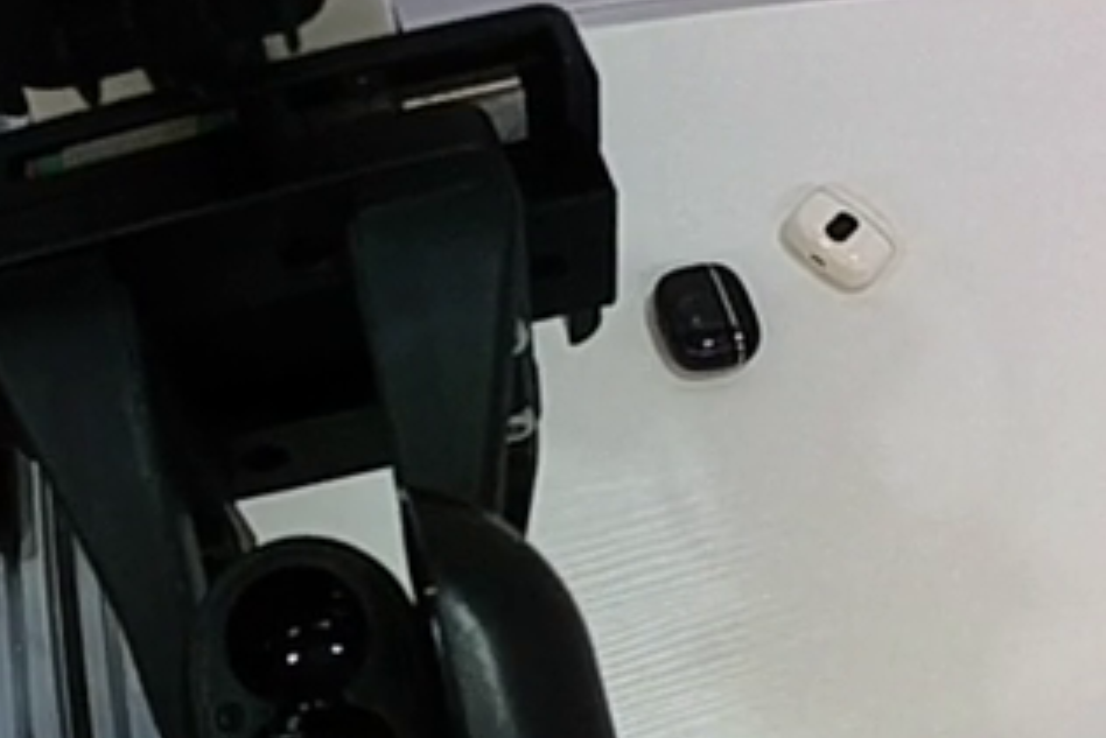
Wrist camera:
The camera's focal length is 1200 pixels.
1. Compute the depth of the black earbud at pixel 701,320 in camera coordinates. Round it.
About 21 inches.
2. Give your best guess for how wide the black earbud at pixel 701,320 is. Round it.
About 2 inches.
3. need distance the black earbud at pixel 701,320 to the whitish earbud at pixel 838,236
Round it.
About 4 inches.
